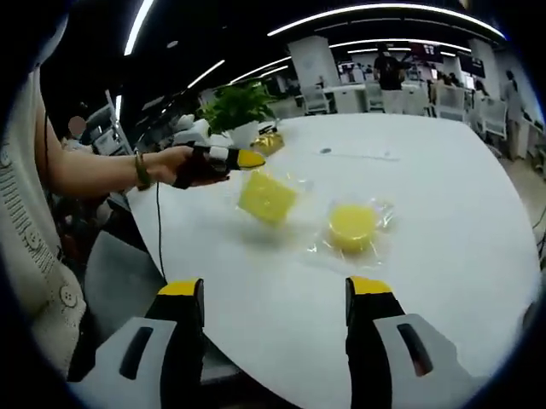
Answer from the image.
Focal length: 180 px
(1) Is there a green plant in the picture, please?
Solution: Yes, there is.
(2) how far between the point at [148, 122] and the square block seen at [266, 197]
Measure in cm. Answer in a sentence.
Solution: Measured point to point, the point at [148, 122] and the square block seen at [266, 197] are 581.2 cm apart.
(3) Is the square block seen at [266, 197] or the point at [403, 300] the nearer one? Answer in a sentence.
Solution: Out of the square block seen at [266, 197] and the point at [403, 300], closest to the camera is the point at [403, 300].
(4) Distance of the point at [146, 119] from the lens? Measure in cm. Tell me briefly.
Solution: The depth of the point at [146, 119] is 397.2 cm.
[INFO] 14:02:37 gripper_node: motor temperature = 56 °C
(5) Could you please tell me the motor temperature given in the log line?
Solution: The motor temperature is 56 °C.
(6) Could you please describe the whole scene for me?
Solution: A white table in an office-like room holds two yellow items, one squarish and one round, with clear plastic wrapping around them. On the left, a person reaches over the table holding a dark device with a yellow tip, near a green potted plant. Two gripper fingers with yellow tips show at the bottom, and chairs and people can be seen in the background.
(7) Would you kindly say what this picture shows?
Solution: It shows a gripper's view of a white table in an office, with two yellow items on it and a person reaching in from the left.
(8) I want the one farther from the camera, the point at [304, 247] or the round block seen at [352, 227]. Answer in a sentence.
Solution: As for the point at [304, 247] and the round block seen at [352, 227], the farther away is the point at [304, 247].
